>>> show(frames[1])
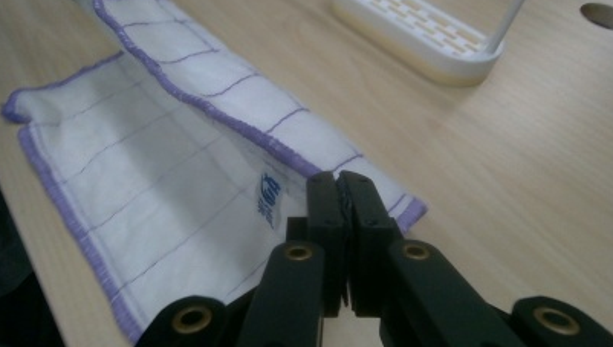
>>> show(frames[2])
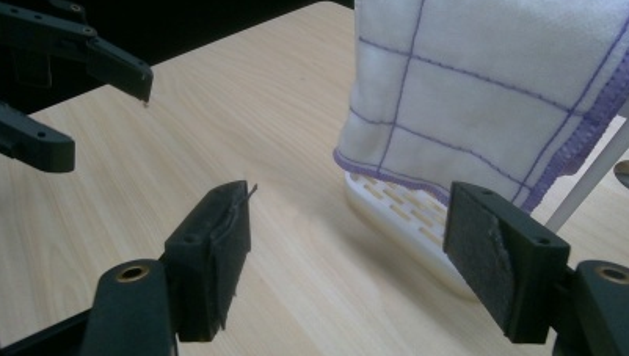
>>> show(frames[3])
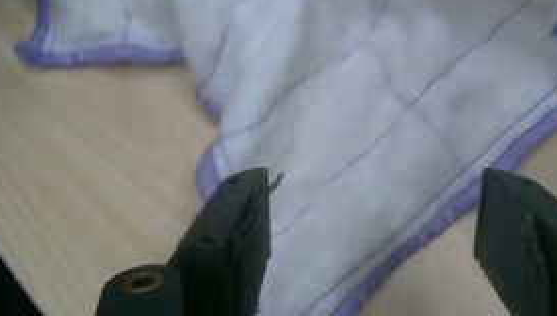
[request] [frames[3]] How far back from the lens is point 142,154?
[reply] ~172mm
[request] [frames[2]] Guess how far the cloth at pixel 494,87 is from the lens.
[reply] ~162mm
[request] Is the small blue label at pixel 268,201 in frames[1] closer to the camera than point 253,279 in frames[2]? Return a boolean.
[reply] true
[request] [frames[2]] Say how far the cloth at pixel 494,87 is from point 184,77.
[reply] ~425mm
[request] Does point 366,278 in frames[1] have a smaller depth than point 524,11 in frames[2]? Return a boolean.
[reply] true
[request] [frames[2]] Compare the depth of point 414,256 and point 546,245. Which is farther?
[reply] point 414,256
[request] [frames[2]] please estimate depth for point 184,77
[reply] ~477mm
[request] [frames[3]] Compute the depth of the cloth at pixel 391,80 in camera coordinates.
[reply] ~171mm
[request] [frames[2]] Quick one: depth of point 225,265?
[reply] ~76mm
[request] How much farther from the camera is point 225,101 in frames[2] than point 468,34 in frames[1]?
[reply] 146mm
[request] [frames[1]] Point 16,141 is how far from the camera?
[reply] ~222mm
